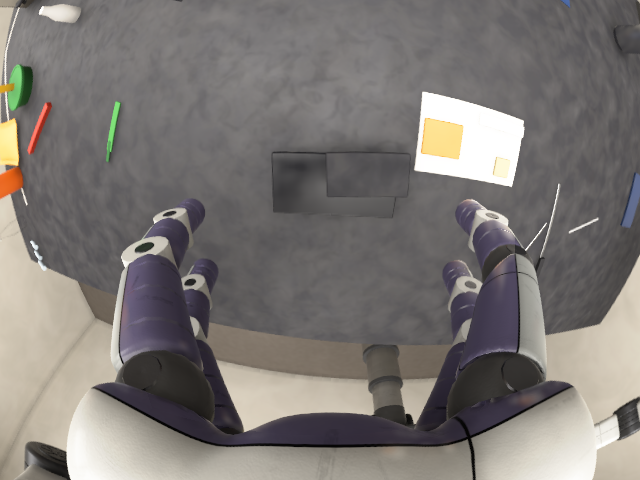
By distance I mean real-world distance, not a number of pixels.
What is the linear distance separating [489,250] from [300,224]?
0.912ft

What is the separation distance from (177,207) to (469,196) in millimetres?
374

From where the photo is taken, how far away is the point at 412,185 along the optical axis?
1.071 ft

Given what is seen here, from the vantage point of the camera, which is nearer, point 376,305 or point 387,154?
point 387,154

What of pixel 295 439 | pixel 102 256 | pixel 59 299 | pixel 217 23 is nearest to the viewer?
pixel 295 439

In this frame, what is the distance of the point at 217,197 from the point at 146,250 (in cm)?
26.4

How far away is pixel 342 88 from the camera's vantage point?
0.271m

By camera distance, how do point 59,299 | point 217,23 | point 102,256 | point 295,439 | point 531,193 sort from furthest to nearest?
point 59,299 → point 102,256 → point 531,193 → point 217,23 → point 295,439

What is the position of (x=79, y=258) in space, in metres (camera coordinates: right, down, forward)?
(-0.624, 0.048, 0.429)

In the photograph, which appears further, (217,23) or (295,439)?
(217,23)

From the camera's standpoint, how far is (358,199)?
0.331 metres

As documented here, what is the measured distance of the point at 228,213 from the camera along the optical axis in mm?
359

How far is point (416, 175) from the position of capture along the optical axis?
0.319m

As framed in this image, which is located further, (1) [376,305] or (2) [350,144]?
(1) [376,305]

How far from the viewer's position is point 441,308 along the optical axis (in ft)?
1.416

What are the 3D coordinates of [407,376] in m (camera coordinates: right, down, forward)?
(0.776, 1.210, 1.883)

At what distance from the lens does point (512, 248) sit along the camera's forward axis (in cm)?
9.9

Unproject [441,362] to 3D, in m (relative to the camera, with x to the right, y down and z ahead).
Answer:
(1.048, 1.056, 1.788)

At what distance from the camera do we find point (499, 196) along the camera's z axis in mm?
322

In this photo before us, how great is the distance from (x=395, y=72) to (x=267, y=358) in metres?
1.999

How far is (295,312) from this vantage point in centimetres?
44.6

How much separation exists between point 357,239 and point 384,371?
0.644m

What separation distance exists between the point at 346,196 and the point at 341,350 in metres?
1.638
